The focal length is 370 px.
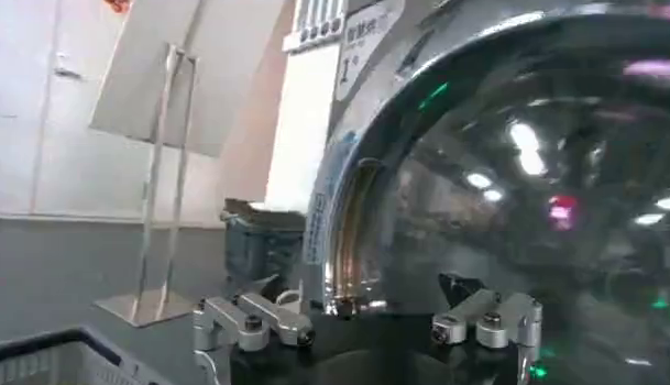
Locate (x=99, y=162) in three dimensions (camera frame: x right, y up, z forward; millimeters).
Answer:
(-1894, 242, 2967)

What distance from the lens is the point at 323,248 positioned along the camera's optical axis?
47.7cm

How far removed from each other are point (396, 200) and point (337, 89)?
0.208 metres

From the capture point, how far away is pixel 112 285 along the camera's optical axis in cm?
172.9

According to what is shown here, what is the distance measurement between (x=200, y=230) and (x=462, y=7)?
3.376 meters

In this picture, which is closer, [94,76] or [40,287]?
[40,287]

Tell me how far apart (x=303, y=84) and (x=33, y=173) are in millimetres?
2186

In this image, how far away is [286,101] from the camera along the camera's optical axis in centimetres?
225.6

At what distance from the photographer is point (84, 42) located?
2.810m

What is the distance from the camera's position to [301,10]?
85.19 inches

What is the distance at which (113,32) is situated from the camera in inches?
114.61

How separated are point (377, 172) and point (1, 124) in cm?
322.8

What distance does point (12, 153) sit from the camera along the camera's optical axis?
2649 mm

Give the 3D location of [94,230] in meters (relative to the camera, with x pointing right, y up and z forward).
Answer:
(-1.819, -0.288, 2.779)

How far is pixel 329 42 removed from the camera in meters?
1.954

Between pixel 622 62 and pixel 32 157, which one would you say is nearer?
pixel 622 62

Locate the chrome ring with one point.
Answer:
[358,240]

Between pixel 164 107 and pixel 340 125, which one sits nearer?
pixel 340 125
